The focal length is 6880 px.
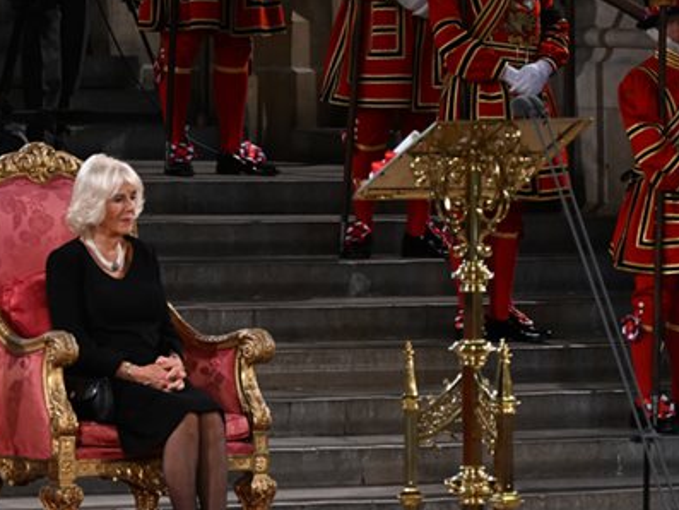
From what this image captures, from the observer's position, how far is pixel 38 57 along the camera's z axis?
91.8ft

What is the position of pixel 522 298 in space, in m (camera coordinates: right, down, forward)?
(0.69, 0.16, 25.92)

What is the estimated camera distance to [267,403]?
22951 mm

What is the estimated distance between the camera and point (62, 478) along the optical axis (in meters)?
19.5

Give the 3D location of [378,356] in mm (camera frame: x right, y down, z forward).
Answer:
(137, 355, 24030)

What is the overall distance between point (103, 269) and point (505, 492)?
133 inches

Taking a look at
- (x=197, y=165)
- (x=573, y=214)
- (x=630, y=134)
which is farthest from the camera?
(x=197, y=165)

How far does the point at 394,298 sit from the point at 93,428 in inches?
224

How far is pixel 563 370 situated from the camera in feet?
80.6

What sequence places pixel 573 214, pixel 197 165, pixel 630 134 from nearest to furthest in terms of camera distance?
pixel 573 214 → pixel 630 134 → pixel 197 165

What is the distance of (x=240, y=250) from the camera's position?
84.2 feet

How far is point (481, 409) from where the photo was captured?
17.2 metres

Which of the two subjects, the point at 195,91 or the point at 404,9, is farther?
the point at 195,91

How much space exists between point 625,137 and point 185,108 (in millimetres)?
1769

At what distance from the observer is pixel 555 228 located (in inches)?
1070

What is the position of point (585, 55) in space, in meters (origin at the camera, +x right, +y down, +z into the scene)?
(0.99, -0.80, 27.74)

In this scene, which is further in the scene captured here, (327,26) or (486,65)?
(327,26)

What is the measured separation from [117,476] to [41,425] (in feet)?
0.92

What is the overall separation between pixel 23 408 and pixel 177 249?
215 inches

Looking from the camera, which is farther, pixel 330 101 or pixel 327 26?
pixel 327 26

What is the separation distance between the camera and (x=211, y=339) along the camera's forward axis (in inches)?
804

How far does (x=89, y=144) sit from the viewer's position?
29.5 meters

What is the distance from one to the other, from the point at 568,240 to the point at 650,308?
3.51 metres
